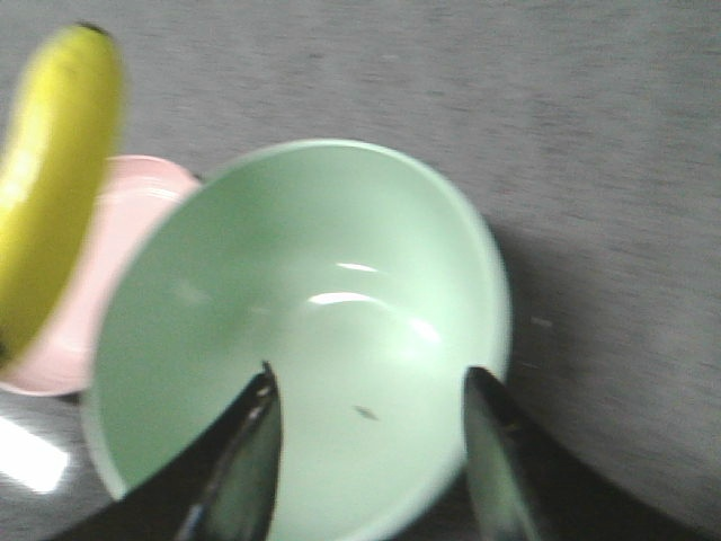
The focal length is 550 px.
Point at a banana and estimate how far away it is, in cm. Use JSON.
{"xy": [63, 129], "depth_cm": 23.7}
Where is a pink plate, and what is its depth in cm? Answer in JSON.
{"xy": [147, 186], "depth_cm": 44.5}
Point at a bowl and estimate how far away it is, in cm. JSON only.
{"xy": [329, 259], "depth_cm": 32.8}
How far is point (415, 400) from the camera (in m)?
0.289
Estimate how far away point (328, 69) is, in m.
0.478
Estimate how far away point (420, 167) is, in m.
0.261
